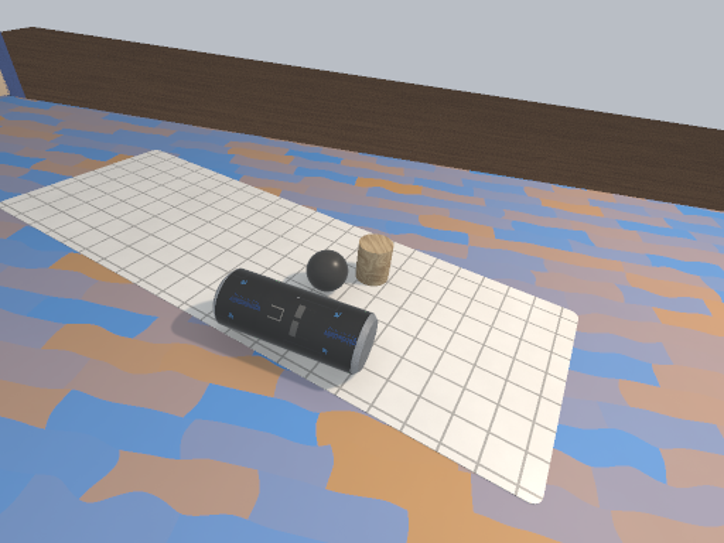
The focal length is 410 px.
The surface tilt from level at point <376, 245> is 1°.
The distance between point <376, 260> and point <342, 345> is 5.0 in.
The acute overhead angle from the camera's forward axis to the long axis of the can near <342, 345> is 73°.
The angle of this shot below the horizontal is 38°.
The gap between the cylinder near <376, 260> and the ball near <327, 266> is 0.6 in.
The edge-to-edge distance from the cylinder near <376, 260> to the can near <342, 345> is 3.0 in.
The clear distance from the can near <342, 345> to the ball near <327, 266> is 1.3 in.
